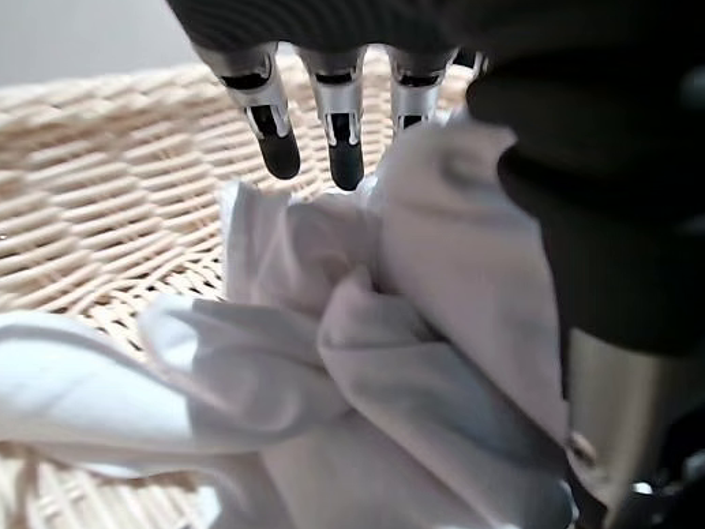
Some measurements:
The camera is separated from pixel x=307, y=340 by fifteen centimetres.
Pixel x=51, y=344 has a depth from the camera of sixteen centimetres.
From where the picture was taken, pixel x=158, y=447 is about fourteen centimetres away.
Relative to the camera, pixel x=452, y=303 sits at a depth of thirteen centimetres.
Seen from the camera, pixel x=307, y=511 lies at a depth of twelve centimetres.
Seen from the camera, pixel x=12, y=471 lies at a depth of fourteen centimetres.
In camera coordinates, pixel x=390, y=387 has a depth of twelve centimetres.
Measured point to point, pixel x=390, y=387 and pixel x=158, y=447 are eight centimetres apart.
